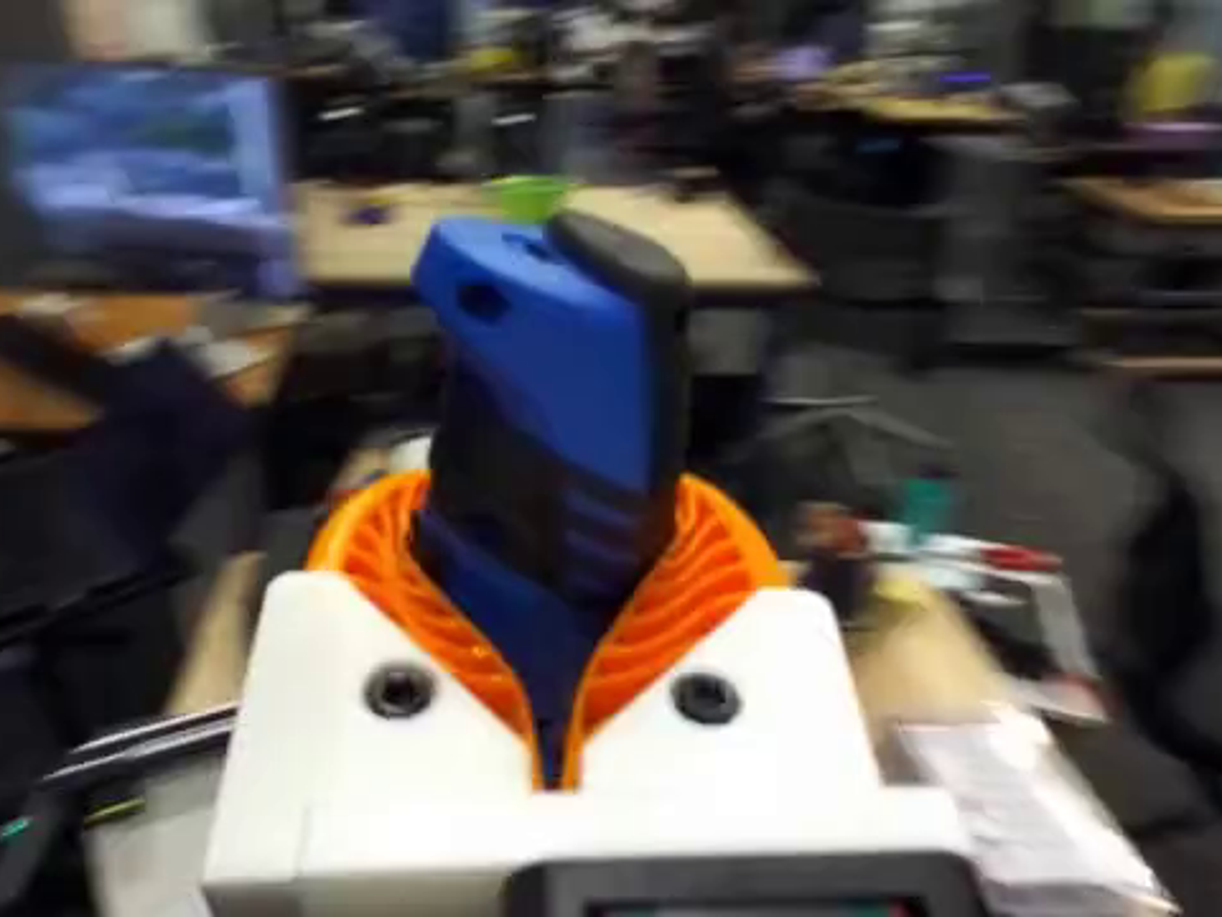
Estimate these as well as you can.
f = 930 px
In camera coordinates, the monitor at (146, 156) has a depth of 1.5 metres.
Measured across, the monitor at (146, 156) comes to 0.3 metres.
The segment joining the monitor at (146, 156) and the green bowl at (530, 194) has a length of 1.3 metres.
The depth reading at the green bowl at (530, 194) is 2.6 metres.
